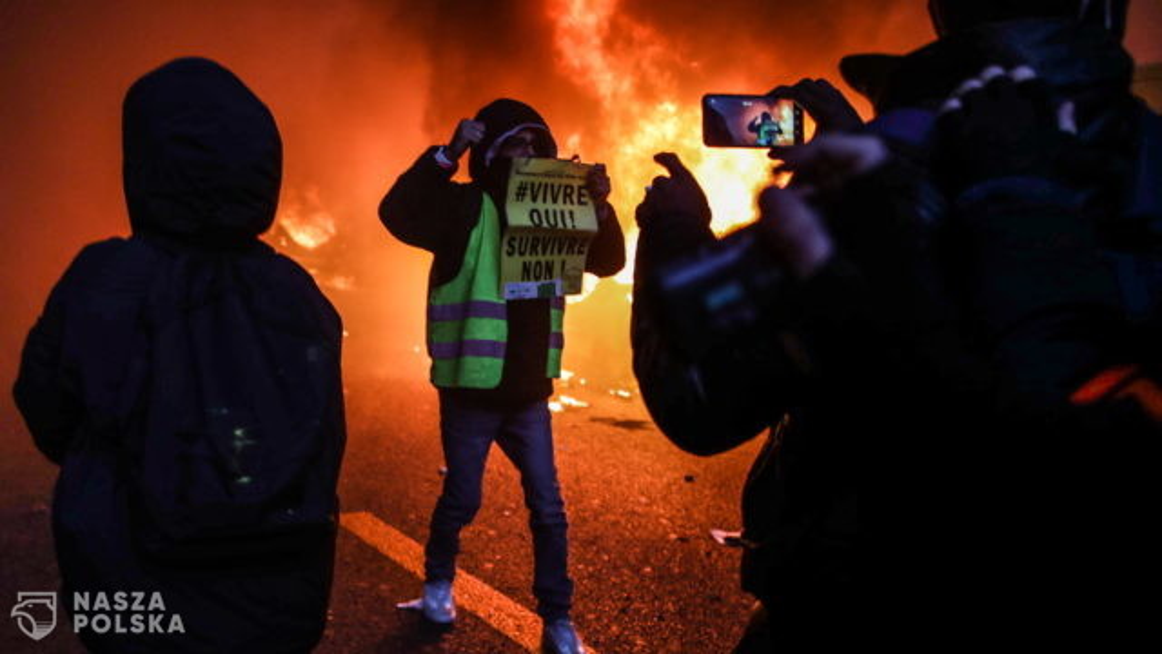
**Question:** Ranking the dark trousers at (534, 480) and the backpack at (233, 413) by distance from the camera, which comes out farther?
**Answer:** The dark trousers.

**Question:** Set the gripper width for the smartphone at (750, 120): how wide is it? Roughly is fine.
**Answer:** Approximately 8 centimetres.

**Question:** how wide would u say the dark coat sleeve at (709, 380) is
Roughly is fine.
**Answer:** Approximately 18 centimetres.

